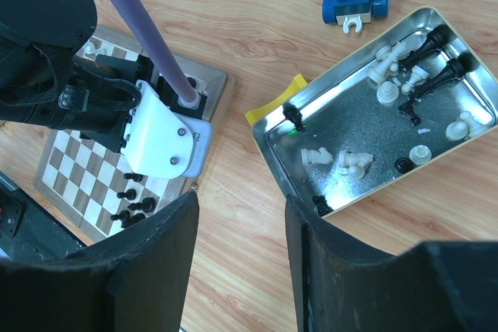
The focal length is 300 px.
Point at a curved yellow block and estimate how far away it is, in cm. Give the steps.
Location: (254, 115)
Endpoints: (247, 121), (304, 78)
Size in pixels = √((304 - 247)² + (121 - 78)²) = 71 px
True size ≈ 7.5 cm
Depth = focal length × true size / size in pixels = 300 × 7.5 / 71 = 31.7 cm
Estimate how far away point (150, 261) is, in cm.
7.9
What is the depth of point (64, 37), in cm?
13.9
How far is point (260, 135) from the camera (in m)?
0.315
